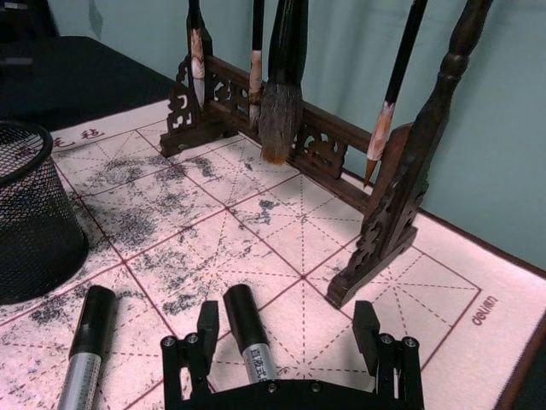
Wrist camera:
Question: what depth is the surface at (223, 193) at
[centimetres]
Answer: 34.2 centimetres

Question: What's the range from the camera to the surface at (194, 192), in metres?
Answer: 0.341 metres

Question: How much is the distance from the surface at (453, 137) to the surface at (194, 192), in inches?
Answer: 10.0 inches

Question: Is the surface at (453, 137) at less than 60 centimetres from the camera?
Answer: yes

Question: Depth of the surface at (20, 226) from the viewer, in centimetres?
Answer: 21.2 centimetres

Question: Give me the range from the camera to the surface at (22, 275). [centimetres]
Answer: 22.7 centimetres

